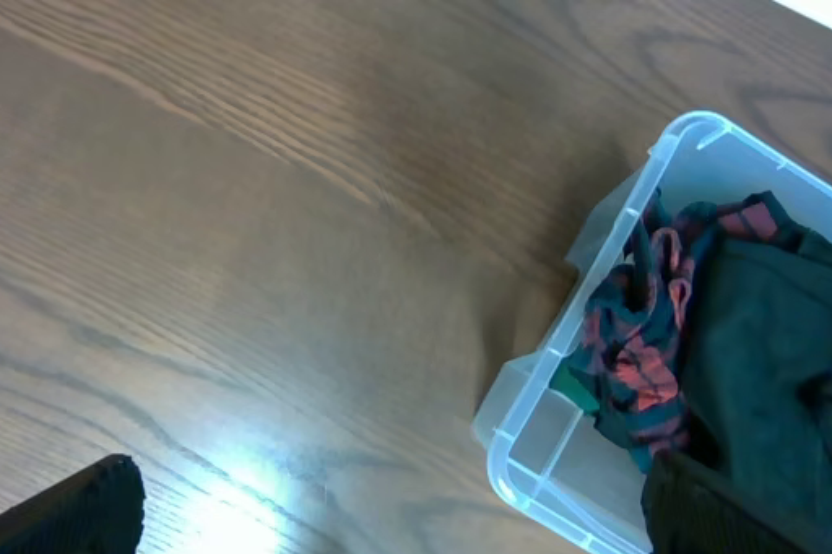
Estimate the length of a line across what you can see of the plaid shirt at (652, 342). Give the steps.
Actual size: about 17.9 cm
Opposite edges: (604, 434), (726, 206)
Size in pixels = sqrt((726 - 604)^2 + (434 - 206)^2) = 259 px
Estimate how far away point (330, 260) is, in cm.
44.6
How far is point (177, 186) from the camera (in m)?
0.44
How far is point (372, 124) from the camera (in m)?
0.46
